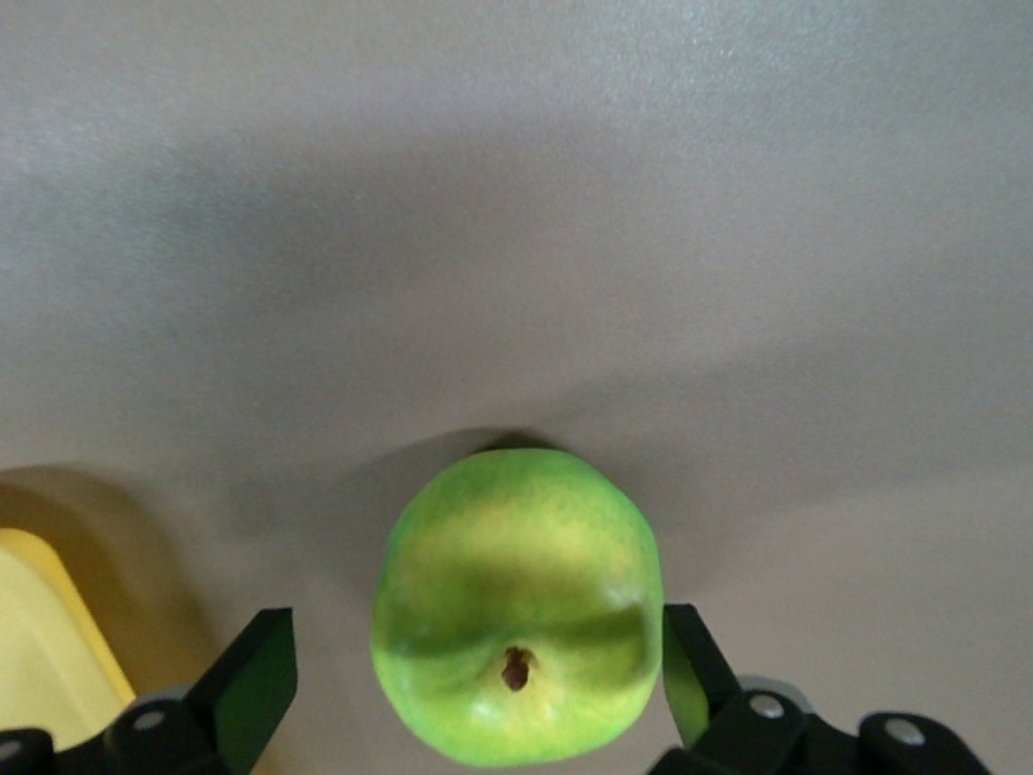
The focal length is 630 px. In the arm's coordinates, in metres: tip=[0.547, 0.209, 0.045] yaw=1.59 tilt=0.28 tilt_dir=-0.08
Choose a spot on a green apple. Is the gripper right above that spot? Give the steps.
Green apple: at (518, 606)
Going straight down, the gripper lands at: (479, 617)
Gap right in the picture: about 0.011 m
Gap up in the picture: about 0.019 m
Picture right, in the arm's axes = (cos(yaw), sin(yaw)) = (cos(1.59), sin(1.59)) = (-0.019, 1.000)
Picture up, in the arm's axes = (-sin(yaw), cos(yaw)) = (-1.000, -0.019)
Move = gap right * picture right + gap up * picture up = 0.011 * (-0.019, 1.000) + 0.019 * (-1.000, -0.019) = (-0.019, 0.011) m
New position = tip + move = (0.547, 0.209) + (-0.019, 0.011) = (0.528, 0.220) m
Distance to move = sqrt((-0.019)^2 + 0.011^2) = 0.022 m
Lined up (within 0.02 m)? 0.022 >= 0.02, so no
